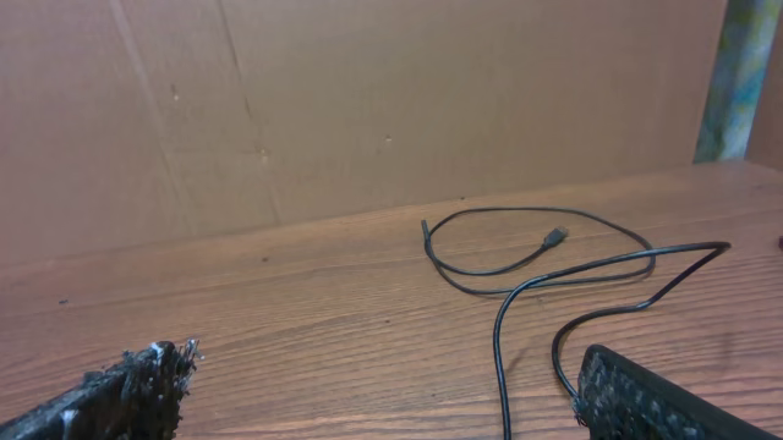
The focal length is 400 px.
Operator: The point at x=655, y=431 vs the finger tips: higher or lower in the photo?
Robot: The point at x=655, y=431 is lower in the photo.
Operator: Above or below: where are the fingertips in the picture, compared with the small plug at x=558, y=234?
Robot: In the picture, the fingertips are below the small plug at x=558, y=234.
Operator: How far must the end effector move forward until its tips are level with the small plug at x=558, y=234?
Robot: About 0.352 m, forward only.
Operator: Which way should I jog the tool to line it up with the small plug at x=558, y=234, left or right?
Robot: Easy: right.
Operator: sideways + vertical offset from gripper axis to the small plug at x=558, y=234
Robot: The gripper should go 0.201 m to the right and 0.143 m down.
